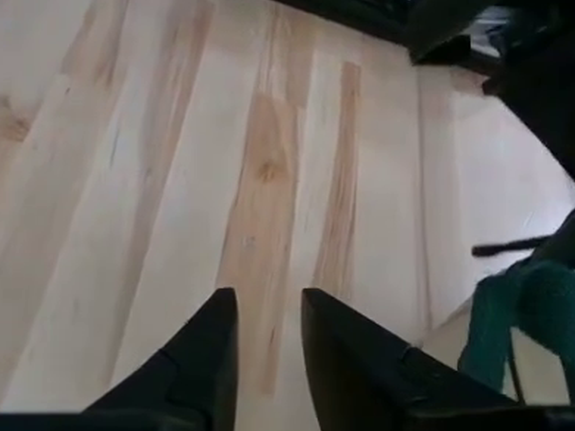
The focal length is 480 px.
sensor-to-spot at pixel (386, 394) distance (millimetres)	64
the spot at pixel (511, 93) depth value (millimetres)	211
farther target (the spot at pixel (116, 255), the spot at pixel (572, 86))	spot at pixel (116, 255)
